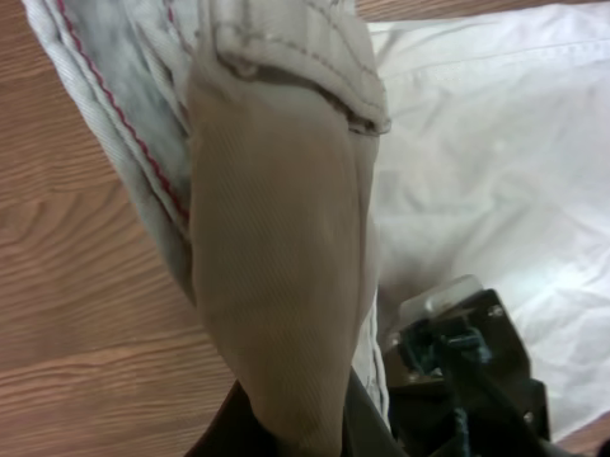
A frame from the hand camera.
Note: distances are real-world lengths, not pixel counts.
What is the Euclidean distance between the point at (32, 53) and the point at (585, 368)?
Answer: roughly 47.5 centimeters
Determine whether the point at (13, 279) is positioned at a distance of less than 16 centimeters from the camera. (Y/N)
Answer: N
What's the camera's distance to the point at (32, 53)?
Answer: roughly 29.6 centimeters
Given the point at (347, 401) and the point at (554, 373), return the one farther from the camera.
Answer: the point at (554, 373)
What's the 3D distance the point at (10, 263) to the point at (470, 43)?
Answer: roughly 37.8 centimeters
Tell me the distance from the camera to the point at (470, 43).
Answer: roughly 28.9 centimeters
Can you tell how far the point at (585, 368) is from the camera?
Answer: roughly 31.4 centimeters
